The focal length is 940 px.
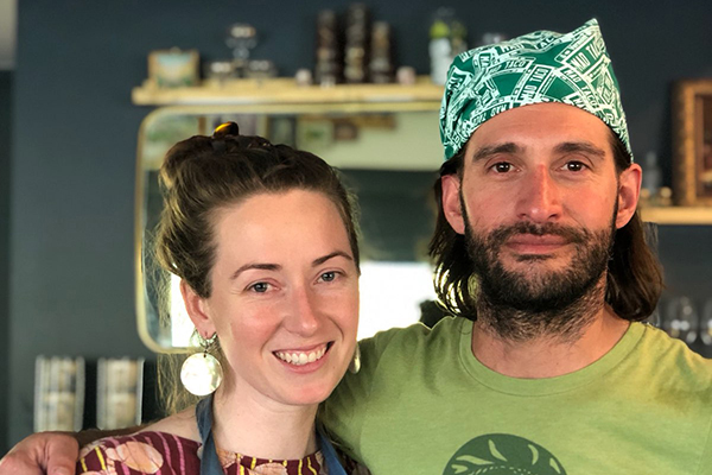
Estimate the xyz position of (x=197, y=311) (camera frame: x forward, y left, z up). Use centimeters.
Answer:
(174, 29, -14)

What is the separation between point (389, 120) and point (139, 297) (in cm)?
151

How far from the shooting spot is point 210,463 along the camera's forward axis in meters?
1.63

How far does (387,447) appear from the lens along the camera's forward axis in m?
1.69

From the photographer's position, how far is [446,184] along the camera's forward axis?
1886 millimetres

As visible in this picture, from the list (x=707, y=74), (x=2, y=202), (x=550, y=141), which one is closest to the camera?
(x=550, y=141)

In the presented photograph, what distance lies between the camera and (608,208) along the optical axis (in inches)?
65.9

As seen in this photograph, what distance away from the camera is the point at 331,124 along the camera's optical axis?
15.0 ft

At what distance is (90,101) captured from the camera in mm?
4758

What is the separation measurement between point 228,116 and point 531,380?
3.23 metres

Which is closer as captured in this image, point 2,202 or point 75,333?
point 75,333

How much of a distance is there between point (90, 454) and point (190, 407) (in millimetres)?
251

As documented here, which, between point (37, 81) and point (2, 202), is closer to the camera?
point (37, 81)

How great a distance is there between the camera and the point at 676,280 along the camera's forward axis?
452 centimetres

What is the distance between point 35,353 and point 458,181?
348 centimetres

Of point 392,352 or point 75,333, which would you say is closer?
point 392,352

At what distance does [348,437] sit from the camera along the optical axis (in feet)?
5.83

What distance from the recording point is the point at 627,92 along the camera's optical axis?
4.52 m

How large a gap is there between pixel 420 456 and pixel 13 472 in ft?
2.30

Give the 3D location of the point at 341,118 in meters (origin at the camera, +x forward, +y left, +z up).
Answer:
(4.57, 0.07, 0.58)

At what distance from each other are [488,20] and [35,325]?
2729mm

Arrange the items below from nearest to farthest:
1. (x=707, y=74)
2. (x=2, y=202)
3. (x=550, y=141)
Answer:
(x=550, y=141), (x=707, y=74), (x=2, y=202)

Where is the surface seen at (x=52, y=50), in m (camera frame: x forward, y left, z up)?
(4.79, 1.55, 0.96)
